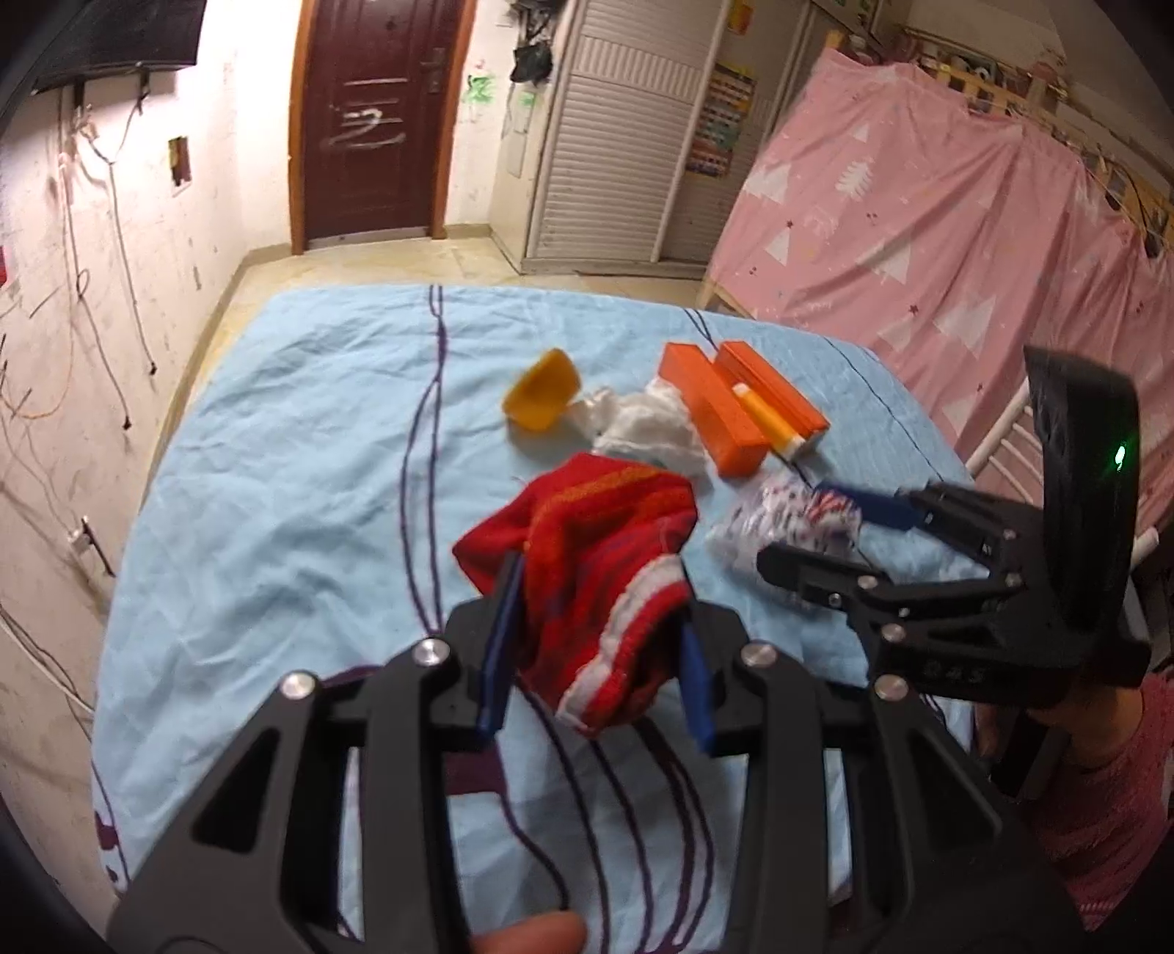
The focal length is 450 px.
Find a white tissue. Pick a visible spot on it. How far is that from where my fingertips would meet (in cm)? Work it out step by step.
Where the fingertips would meet: pixel (592, 582), depth ≈ 13.1 cm
White tissue: pixel (646, 425), depth ≈ 20.2 cm
Forward = object depth - fingertip depth = 20.2 - 13.1 = 7.1 cm
Right of the fingertips ≈ 2.4 cm
Down from the fingertips ≈ -5.2 cm
Distance = √(forward² + right² + down²) = √(7.1² + 2.4² + (-5.2)²) = 9.1 cm
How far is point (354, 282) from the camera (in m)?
1.74
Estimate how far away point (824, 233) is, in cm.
134.3
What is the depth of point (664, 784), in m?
0.12
